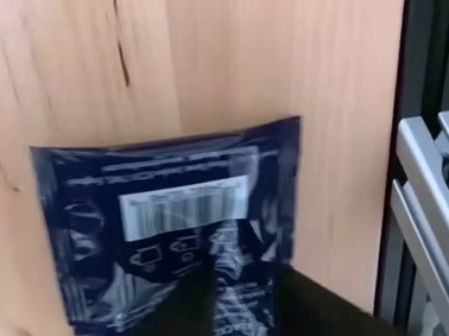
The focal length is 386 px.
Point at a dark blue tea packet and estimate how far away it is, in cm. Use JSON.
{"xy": [170, 242], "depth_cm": 8.7}
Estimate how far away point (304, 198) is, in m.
0.099
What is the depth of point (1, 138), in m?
0.076
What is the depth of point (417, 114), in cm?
9.6
